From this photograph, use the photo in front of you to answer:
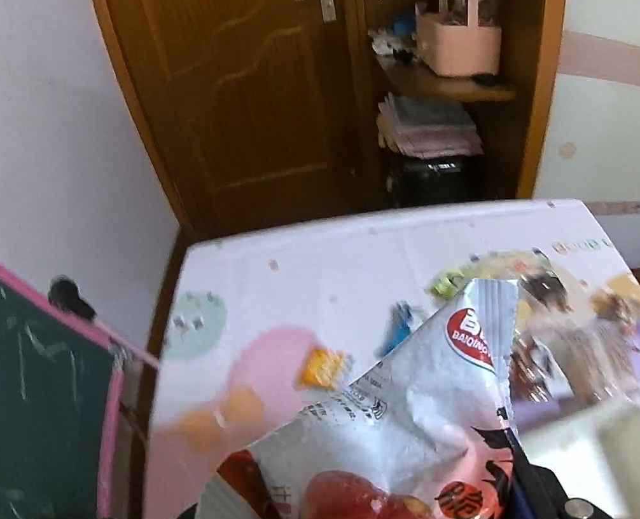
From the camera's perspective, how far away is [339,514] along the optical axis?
0.072 meters

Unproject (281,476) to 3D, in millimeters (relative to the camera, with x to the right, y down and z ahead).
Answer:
(-11, 50, 81)

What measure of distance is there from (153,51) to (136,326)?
100.6cm

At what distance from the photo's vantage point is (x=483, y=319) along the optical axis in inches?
3.84

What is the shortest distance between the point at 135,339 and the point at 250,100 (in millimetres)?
960

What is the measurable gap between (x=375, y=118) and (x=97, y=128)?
1024mm

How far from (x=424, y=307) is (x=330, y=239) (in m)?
0.183

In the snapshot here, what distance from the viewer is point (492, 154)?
1.064 meters

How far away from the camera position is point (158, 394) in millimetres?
443

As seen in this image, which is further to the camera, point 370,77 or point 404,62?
point 370,77

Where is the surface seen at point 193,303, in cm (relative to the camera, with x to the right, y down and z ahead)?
(-18.2, 5.6, 54.0)

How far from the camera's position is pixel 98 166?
3.791ft

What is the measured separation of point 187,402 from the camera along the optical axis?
0.427m

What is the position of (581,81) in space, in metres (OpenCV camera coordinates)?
(0.592, -0.473, 0.726)

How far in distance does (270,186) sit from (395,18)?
2.864 feet

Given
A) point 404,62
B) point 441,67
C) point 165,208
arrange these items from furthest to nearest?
point 165,208, point 404,62, point 441,67

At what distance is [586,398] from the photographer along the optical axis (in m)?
0.297

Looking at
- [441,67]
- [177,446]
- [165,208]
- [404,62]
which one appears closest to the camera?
[177,446]

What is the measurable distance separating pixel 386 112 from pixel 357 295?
3.233ft

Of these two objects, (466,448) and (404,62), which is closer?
(466,448)

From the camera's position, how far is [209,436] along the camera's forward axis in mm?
391

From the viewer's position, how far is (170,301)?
4.911 ft

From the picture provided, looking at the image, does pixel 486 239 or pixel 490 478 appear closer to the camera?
pixel 490 478
